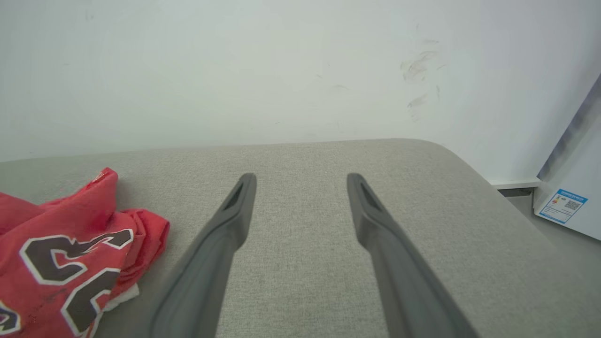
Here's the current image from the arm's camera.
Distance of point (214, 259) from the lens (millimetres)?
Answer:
70mm.
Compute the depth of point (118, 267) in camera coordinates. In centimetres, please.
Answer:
18.5cm.
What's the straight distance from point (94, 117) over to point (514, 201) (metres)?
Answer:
1.335m.
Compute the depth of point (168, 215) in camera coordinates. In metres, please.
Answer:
0.297m.
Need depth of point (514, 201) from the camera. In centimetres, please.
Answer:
78.1cm.
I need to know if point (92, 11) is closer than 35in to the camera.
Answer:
Yes.
